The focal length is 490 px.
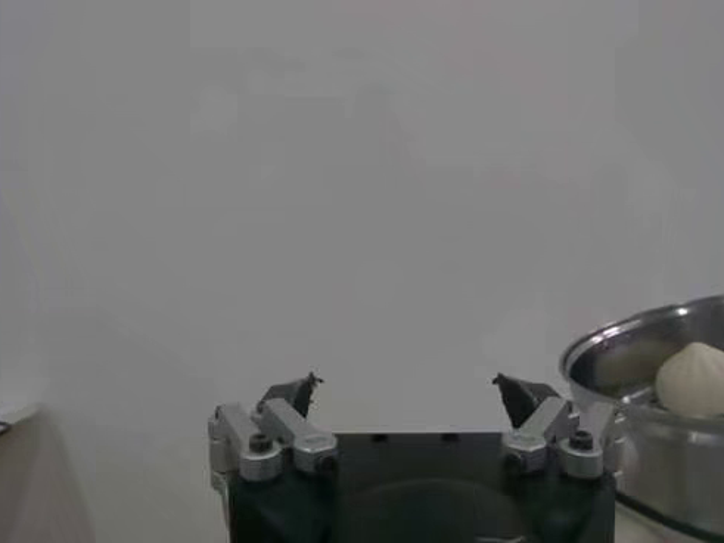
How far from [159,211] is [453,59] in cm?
42.2

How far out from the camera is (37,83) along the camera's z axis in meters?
0.616

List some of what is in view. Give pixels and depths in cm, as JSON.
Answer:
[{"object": "baozi", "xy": [705, 379], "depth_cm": 38.5}, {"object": "steamer", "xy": [645, 354], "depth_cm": 43.9}]

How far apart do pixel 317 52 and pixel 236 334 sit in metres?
0.376

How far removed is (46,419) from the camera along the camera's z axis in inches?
26.04

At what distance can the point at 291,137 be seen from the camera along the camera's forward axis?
0.623 meters

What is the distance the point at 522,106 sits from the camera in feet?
2.016

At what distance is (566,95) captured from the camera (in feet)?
2.007

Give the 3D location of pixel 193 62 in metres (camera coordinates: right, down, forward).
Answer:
(-0.210, -0.261, 0.614)

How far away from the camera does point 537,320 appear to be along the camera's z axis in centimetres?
64.3

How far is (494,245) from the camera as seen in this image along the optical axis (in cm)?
63.4

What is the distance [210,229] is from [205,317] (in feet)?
0.382

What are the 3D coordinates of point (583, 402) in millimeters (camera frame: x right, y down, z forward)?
(153, 90, 328)

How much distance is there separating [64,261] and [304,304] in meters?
0.315

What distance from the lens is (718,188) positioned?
61.8 centimetres
